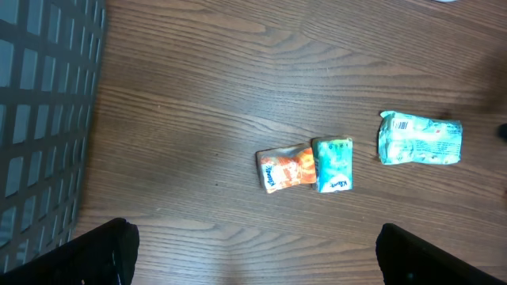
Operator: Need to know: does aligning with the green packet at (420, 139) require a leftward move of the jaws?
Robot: No.
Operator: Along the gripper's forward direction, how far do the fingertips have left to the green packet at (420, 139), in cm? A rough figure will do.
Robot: Roughly 27 cm.
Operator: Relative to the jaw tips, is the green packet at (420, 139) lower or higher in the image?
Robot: Higher.
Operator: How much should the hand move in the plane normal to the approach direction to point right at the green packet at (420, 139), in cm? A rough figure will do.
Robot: Right by 24 cm and down by 9 cm.
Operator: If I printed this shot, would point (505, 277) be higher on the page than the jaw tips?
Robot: No.
